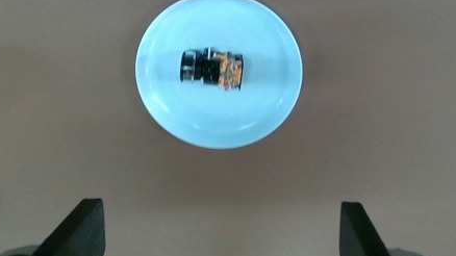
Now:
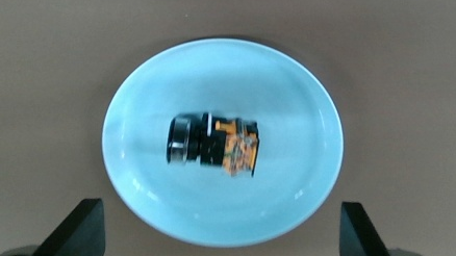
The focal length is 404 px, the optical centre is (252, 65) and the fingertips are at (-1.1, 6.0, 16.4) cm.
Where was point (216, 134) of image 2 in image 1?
[213, 59]
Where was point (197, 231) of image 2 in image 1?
[196, 136]
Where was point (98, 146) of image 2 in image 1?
[131, 74]
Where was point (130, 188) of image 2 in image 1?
[154, 104]
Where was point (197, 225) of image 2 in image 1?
[196, 132]
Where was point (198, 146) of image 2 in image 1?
[201, 68]
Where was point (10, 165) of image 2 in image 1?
[69, 92]
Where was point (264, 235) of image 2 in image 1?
[244, 141]
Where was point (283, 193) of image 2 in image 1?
[258, 110]
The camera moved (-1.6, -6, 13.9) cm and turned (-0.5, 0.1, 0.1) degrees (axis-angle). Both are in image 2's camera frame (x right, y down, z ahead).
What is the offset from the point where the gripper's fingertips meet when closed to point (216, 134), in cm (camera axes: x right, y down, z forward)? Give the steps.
In image 1: (213, 59)
Lens distortion: small
Corrected for the turn = (213, 59) rotated by (0.5, -0.1, -0.1) degrees = (212, 56)
Disparity in y = 56 - 134 = -78 px
Pixels from centre = 56 - 65 = -9 px
Depth = (focal length * move down - pixels from centre * move ahead) / disparity = (404 * (-6) - (-9) * 13.9) / (-78) = (-2424 - (-125.1)) / (-78) = -2298.9 / (-78) = 29.5 cm
Right of the camera = (x - centre x) * depth / focal length = (216 - 252) * 29.5 / 404 = -2.6 cm
Down from the camera = (y - centre y) * depth / focal length = (134 - 65) * 29.5 / 404 = 5.0 cm
Offset = (right, down, depth) - fingertips = (-2.6, 5.0, 29.5) - (-1.1, 6.0, 16.4) = (-1.5, -1.0, 13.1) cm
If I closed now, would that point be between the fingertips? no
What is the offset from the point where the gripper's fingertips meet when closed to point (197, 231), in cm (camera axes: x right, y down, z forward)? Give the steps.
In image 1: (196, 136)
Lens distortion: small
Corrected for the turn = (196, 136) rotated by (0.5, -0.1, -0.1) degrees = (195, 132)
Disparity in y = 132 - 231 = -99 px
Pixels from centre = 132 - 65 = 67 px
Depth = (focal length * move down - pixels from centre * move ahead) / disparity = (404 * (-6) - 67 * 13.9) / (-99) = (-2424 - 931.3) / (-99) = -3355.3 / (-99) = 33.9 cm
Right of the camera = (x - centre x) * depth / focal length = (197 - 252) * 33.9 / 404 = -4.6 cm
Down from the camera = (y - centre y) * depth / focal length = (231 - 65) * 33.9 / 404 = 13.9 cm
Offset = (right, down, depth) - fingertips = (-4.6, 13.9, 33.9) - (-1.1, 6.0, 16.4) = (-3.5, 7.9, 17.5) cm
If I closed now, would that point be between the fingertips? no
